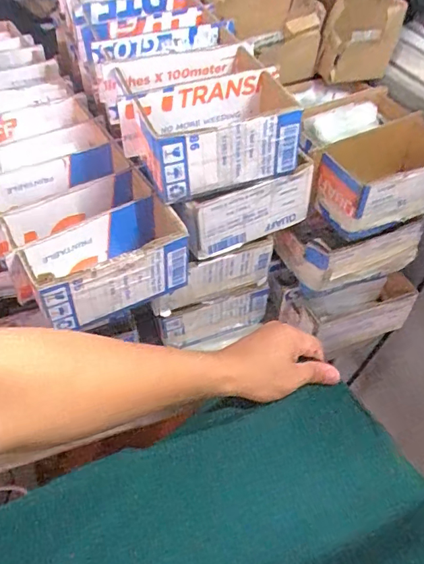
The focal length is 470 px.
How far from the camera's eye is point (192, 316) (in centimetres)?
61.3

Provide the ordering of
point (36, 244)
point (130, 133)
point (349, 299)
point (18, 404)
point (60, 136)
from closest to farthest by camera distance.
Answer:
point (18, 404) < point (36, 244) < point (130, 133) < point (60, 136) < point (349, 299)

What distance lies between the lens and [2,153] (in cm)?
56.3

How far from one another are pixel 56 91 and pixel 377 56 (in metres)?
0.436

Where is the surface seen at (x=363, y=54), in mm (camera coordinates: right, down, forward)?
(204, -307, 636)

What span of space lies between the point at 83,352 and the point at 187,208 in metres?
0.204

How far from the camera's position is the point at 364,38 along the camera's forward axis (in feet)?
2.007

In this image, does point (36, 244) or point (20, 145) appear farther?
point (20, 145)

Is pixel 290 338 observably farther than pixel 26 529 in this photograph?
Yes

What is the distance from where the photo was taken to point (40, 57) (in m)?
0.711

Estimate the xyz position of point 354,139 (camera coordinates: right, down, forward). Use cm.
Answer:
(17.1, -17.0, 56.4)

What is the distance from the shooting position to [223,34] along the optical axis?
2.017 ft

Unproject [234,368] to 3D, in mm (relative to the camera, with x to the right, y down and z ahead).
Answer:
(21, 81, 440)

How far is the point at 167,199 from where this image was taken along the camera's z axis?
47.6 centimetres

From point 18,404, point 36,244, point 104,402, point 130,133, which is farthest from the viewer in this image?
point 130,133

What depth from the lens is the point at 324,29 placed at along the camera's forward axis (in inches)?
24.54

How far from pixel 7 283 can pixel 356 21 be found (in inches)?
22.09

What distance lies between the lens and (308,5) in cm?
65.6

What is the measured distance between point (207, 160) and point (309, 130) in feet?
0.665

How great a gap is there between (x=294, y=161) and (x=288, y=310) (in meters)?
0.216

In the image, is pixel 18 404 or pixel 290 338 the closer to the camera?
pixel 18 404

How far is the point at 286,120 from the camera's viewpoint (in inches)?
18.30

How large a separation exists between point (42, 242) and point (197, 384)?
19.6 cm
